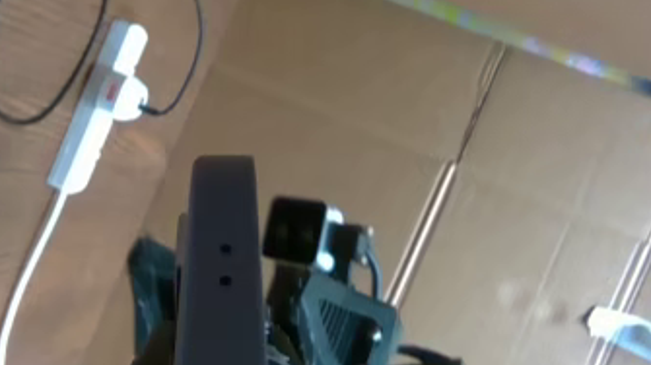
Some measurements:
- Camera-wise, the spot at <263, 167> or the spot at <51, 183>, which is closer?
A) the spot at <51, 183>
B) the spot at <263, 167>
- A)
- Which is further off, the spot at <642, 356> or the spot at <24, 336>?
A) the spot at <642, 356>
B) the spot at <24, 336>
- A)
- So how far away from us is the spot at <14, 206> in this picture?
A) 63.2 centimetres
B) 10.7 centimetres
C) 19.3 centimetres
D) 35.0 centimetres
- A)
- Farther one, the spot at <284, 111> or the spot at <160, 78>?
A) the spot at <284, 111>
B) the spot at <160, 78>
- A)
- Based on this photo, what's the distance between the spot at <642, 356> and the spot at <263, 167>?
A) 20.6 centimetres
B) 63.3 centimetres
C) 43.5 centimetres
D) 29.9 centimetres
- B)
